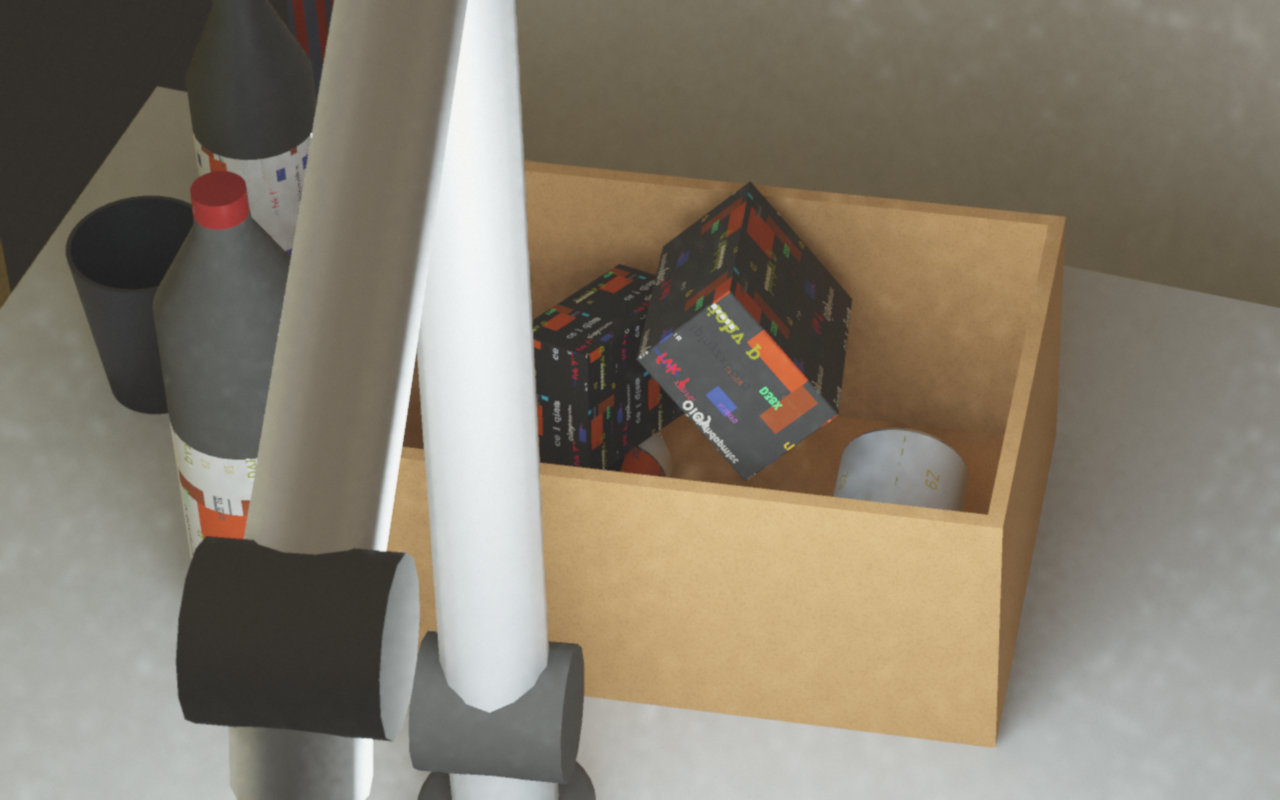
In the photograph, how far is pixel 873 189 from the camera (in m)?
3.04

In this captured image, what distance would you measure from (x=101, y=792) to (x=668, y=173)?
3.179 ft

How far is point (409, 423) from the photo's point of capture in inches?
95.00

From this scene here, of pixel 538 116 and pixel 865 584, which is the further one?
pixel 538 116

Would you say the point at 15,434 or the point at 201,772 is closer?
the point at 201,772

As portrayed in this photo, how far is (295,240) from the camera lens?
168.0 cm

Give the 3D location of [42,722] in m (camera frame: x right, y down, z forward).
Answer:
(-0.338, 0.182, 2.311)

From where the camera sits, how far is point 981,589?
218.9cm

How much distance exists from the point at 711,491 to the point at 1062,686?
0.26 m

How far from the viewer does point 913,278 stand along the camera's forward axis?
7.826 feet

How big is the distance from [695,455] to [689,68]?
63.5 centimetres

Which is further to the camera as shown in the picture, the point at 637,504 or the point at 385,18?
the point at 637,504

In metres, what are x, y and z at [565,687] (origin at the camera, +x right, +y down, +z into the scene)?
(-0.039, 0.149, 2.121)

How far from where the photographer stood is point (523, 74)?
3.08m

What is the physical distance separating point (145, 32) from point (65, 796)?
2148 mm

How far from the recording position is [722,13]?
9.762 feet

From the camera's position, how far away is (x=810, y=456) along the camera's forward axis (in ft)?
8.02
